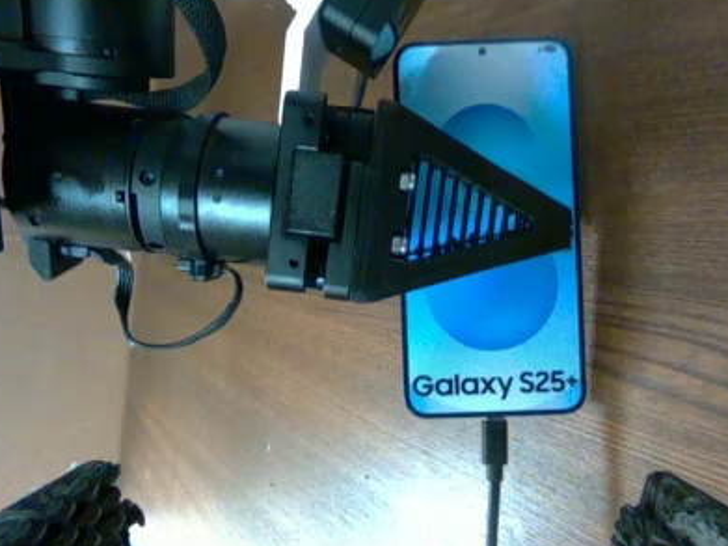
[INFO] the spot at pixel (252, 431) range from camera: 52 cm.
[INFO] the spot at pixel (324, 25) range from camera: 22 cm.
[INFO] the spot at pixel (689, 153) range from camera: 23 cm.
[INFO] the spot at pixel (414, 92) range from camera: 23 cm.
